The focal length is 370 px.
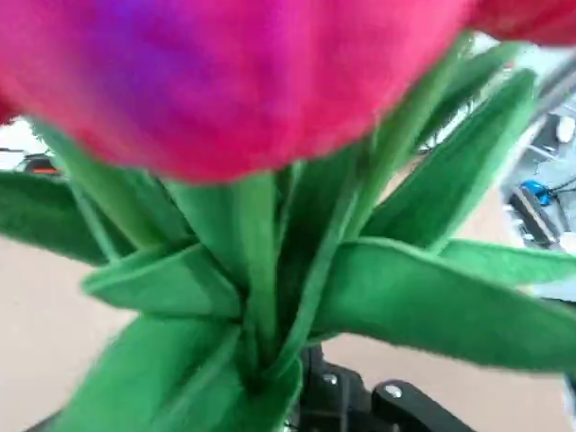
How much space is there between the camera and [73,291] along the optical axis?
0.655 meters

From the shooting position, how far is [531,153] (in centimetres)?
159.2

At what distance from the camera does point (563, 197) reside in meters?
1.558

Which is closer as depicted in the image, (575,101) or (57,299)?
(57,299)

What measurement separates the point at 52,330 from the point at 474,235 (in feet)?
2.661

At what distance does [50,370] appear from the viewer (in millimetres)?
613

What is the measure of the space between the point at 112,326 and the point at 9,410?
193 millimetres

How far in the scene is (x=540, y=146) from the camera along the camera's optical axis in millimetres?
1484

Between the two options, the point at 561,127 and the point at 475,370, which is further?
the point at 561,127

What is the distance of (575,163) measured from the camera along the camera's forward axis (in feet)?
5.156

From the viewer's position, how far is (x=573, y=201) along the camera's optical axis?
5.098 ft

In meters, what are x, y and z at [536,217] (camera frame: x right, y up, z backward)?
(1.000, -0.008, -1.442)

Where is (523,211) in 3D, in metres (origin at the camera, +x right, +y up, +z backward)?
(0.966, 0.019, -1.473)

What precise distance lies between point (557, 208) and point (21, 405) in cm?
188.2

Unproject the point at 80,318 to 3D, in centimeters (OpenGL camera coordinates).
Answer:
(-36.4, -18.0, -64.2)

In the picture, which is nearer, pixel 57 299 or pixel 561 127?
pixel 57 299

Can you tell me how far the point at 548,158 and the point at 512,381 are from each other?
1284 millimetres

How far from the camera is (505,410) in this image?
0.633 m

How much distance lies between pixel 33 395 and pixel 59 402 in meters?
0.043

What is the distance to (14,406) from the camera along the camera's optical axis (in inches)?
23.42

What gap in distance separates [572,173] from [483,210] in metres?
1.184
